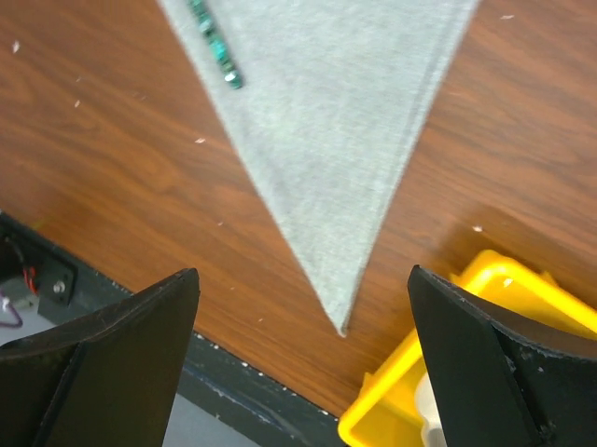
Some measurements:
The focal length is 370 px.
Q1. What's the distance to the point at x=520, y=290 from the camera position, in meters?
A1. 0.327 meters, roughly.

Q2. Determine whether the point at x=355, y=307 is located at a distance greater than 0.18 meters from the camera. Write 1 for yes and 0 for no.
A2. 1

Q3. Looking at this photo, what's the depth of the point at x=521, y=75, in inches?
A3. Around 10.8 inches.

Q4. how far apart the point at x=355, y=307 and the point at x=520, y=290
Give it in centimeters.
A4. Roughly 15.5 centimeters.

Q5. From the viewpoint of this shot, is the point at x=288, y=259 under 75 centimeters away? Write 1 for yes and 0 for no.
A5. 1

